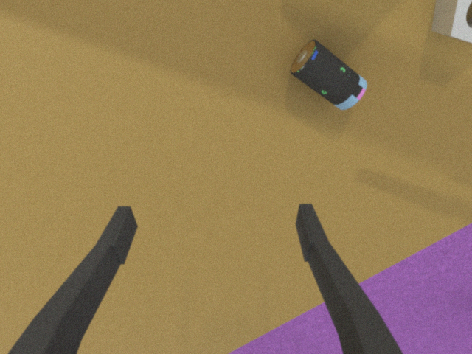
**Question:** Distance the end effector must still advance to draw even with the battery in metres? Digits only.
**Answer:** 0.090

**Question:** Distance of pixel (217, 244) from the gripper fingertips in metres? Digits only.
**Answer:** 0.203

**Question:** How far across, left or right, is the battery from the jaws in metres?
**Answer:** right 0.074

